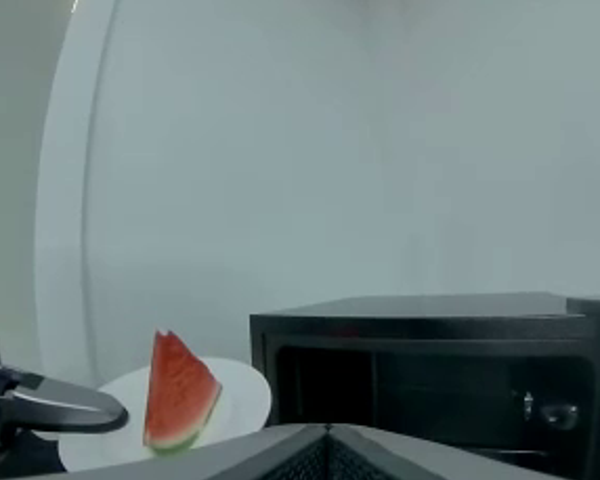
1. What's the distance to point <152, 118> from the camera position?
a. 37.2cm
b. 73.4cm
b
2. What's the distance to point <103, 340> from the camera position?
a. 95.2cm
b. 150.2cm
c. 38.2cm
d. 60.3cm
d
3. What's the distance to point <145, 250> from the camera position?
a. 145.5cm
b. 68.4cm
b
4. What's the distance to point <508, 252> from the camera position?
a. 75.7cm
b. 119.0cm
a
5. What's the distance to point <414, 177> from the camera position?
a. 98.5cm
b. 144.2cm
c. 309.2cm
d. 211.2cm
a
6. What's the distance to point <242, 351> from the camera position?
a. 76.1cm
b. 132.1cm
a
